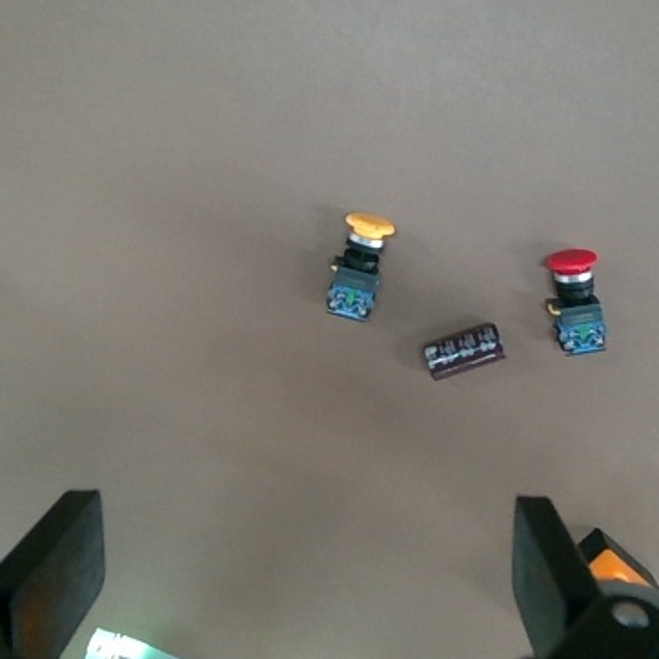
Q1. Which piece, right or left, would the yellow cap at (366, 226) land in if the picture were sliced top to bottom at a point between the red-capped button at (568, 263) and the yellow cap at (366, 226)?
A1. left

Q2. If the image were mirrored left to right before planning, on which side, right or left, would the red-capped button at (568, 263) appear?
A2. left

